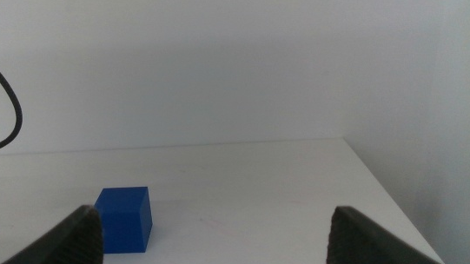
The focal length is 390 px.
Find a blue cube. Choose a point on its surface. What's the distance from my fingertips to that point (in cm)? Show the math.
Where the fingertips would meet: at (213, 234), depth ≈ 11.9 cm
Blue cube: at (124, 219), depth ≈ 39.3 cm
Forward = object depth - fingertip depth = 39.3 - 11.9 = 27.4 cm
Right of the fingertips ≈ -7.2 cm
Down from the fingertips ≈ 5.9 cm
Distance = √(forward² + right² + down²) = √(27.4² + (-7.2)² + 5.9²) = 28.9 cm
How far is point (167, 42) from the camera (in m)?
0.62
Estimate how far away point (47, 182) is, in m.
0.58
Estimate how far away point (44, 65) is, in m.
0.64
